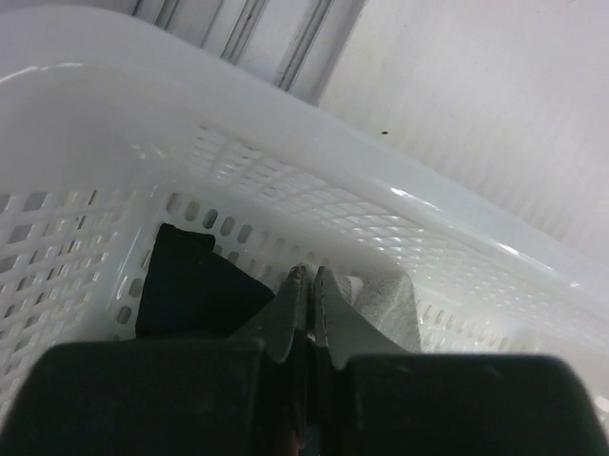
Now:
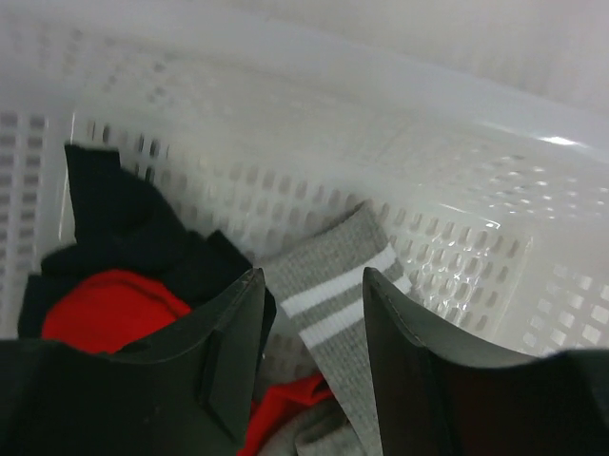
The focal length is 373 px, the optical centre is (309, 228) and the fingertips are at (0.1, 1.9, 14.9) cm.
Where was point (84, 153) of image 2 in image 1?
[181, 234]
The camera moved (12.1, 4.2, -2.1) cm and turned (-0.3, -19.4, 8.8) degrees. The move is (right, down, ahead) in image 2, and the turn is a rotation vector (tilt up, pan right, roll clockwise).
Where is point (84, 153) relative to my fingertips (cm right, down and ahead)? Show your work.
Same point in image 1: (181, 234)
Lens distortion: small
Without the rotation = (181, 234) rotated by (0.3, 19.4, -8.8) degrees = (314, 241)
Shift in x = 314 − 84 = 230 px
Pixels from centre = 314 − 309 = 5 px
Depth = (focal length × move right − pixels from centre × move ahead) ÷ shift = (373 × 12.1 − 5 × (-2.1)) ÷ 230 = (4513.3 − (-10.5)) ÷ 230 = 4523.8 ÷ 230 = 19.7 cm
Right of the camera = (x − centre x) × depth ÷ focal length = (84 − 309) × 19.7 ÷ 373 = -11.9 cm
Down from the camera = (y − centre y) × depth ÷ focal length = (153 − 228) × 19.7 ÷ 373 = -4.0 cm
Offset = (right, down, depth) − fingertips = (-11.9, -4.0, 19.7) − (0.1, 1.9, 14.9) = (-12.0, -5.9, 4.8) cm
Between the fingers? no
